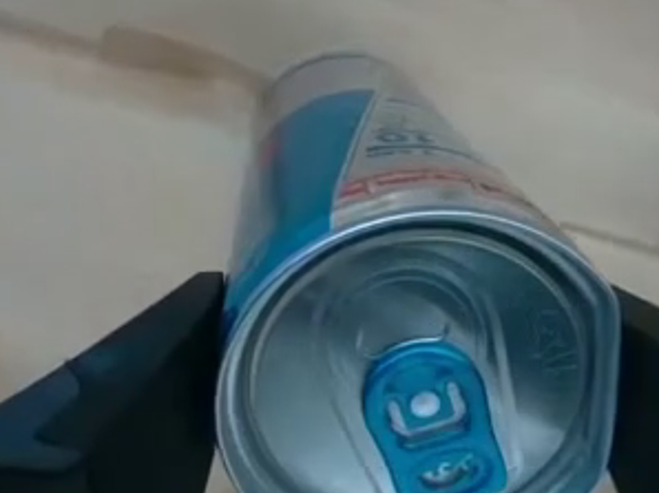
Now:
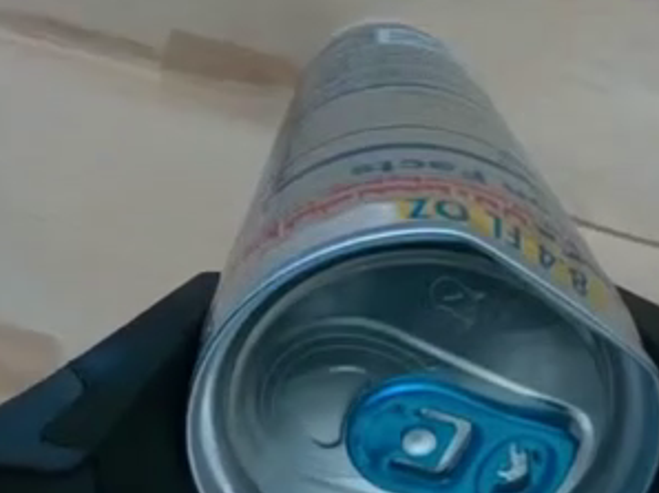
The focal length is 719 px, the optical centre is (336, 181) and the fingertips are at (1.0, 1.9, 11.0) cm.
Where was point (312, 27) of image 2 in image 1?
[249, 24]
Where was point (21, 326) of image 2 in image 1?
out of view
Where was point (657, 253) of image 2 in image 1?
[574, 235]
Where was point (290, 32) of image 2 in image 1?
[227, 27]
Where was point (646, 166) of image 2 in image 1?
[561, 156]
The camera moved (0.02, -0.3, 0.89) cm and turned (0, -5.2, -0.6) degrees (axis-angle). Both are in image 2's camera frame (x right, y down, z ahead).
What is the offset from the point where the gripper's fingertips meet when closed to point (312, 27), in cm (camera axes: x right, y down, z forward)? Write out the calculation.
Match in image 1: (249, 24)
Lens distortion: small
Without the rotation = (249, 24) rotated by (0, 5.2, 0.6) degrees = (316, 24)
Disparity in x = 316 − 312 = 4 px, too small to triangulate
Estimated depth ≈ 19.9 cm
Right of the camera = (x − centre x) × depth / focal length = (312 − 336) × 19.9 / 719 = -0.7 cm
Down from the camera = (y − centre y) × depth / focal length = (27 − 181) × 19.9 / 719 = -4.3 cm
Offset = (right, down, depth) − fingertips = (-0.7, -4.3, 19.9) − (1.0, 1.9, 11.0) = (-1.7, -6.2, 8.9) cm
Between the fingers? no
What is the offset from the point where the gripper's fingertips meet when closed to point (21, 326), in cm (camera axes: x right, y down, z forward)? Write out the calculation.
Match in image 1: out of view, so can't triangulate
Estimated depth ≈ 23.8 cm
Right of the camera = (x − centre x) × depth / focal length = (21 − 336) × 23.8 / 719 = -10.4 cm
Down from the camera = (y − centre y) × depth / focal length = (326 − 181) × 23.8 / 719 = 4.8 cm
Offset = (right, down, depth) − fingertips = (-10.4, 4.8, 23.8) − (1.0, 1.9, 11.0) = (-11.4, 2.9, 12.8) cm
Between the fingers? no
